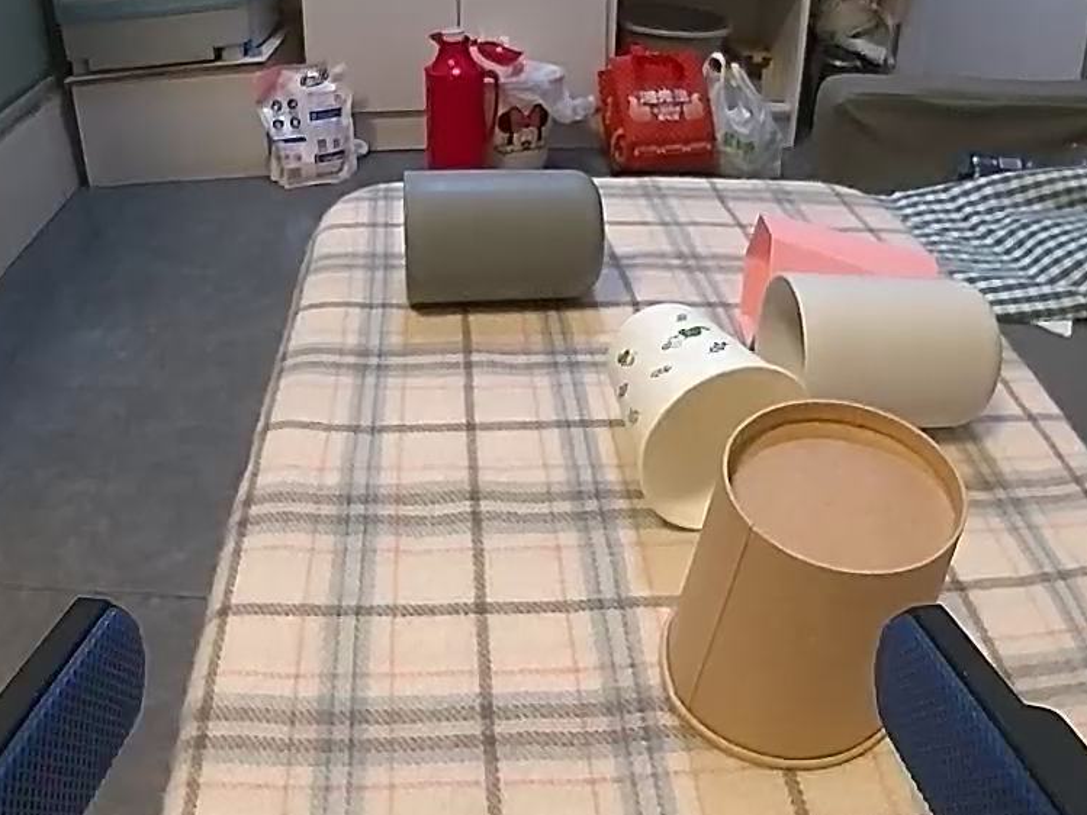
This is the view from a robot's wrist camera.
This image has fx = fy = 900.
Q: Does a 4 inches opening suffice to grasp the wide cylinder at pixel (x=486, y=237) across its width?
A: yes
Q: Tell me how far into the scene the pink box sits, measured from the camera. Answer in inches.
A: around 16.2 inches
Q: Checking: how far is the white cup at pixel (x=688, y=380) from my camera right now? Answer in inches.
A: around 12.4 inches
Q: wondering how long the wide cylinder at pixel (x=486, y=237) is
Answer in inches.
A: around 4.0 inches
